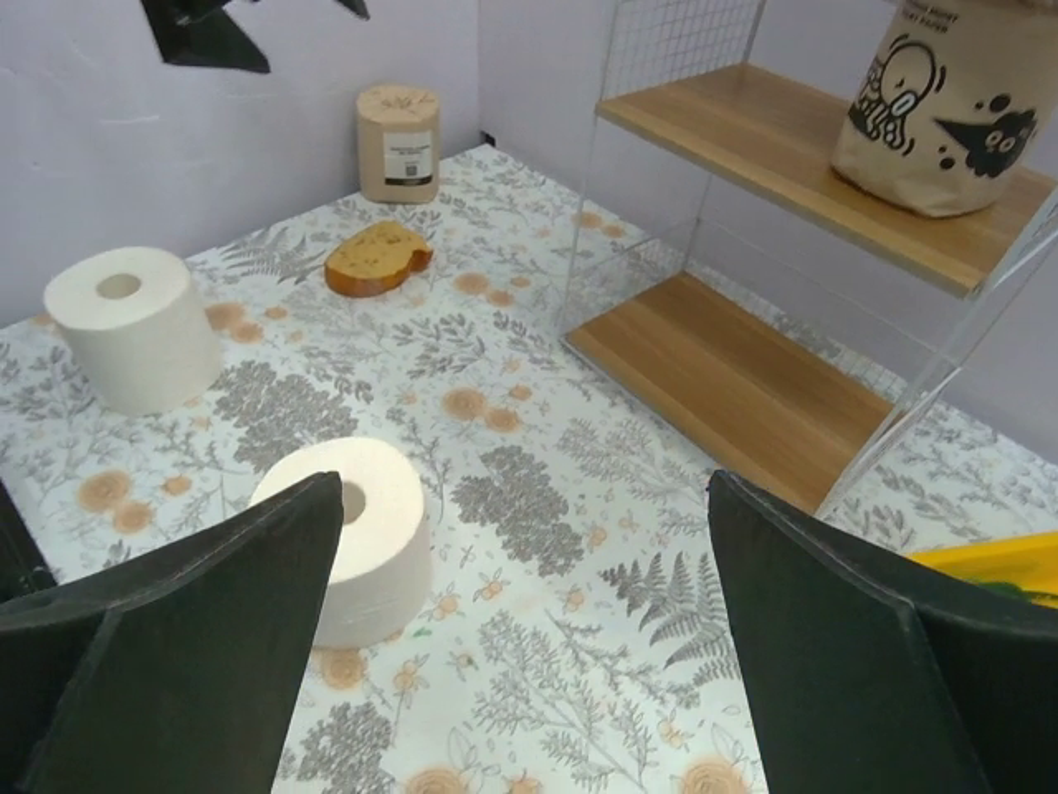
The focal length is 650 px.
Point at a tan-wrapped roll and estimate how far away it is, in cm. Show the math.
Location: (399, 116)
Endpoints: (398, 85), (398, 202)
Span in the image = 202 - 85 = 117 px
Physical span ≈ 14.2 cm
Distance = focal length × physical span / span in the image = 650 × 14.2 / 117 = 78.9 cm
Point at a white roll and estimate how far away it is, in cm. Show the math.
Location: (126, 310)
Endpoints: (100, 254), (175, 405)
Span in the image = √((175 - 100)² + (405 - 254)²) = 169 px
Physical span ≈ 14.3 cm
Distance = focal length × physical span / span in the image = 650 × 14.3 / 169 = 55.0 cm
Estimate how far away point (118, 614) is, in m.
0.07
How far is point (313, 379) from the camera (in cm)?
61.3
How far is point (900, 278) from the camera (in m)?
0.64
